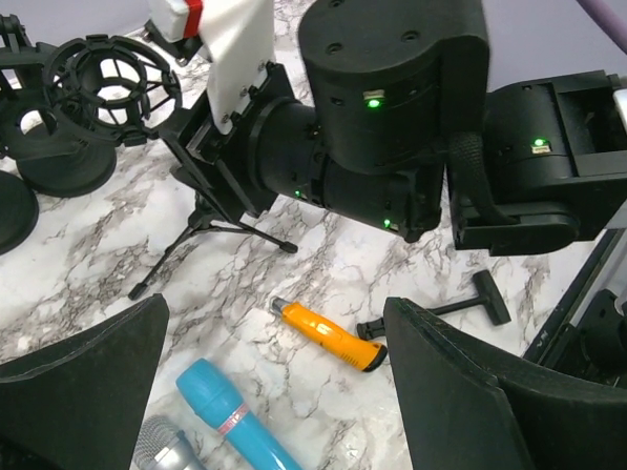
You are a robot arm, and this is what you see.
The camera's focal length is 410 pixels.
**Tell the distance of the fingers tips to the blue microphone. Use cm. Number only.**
27.1

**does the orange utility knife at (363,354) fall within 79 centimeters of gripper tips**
yes

